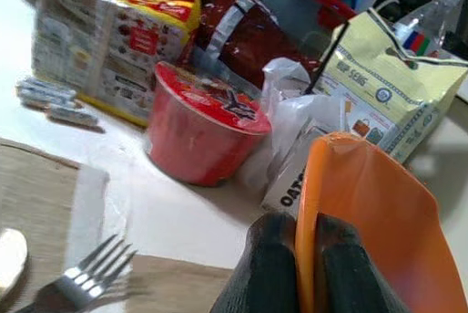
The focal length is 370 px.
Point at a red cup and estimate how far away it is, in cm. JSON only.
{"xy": [205, 127], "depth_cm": 31.7}
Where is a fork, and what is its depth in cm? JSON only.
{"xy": [65, 291], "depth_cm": 21.5}
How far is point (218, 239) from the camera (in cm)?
32.5
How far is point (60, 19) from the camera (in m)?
0.322
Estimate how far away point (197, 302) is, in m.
0.261
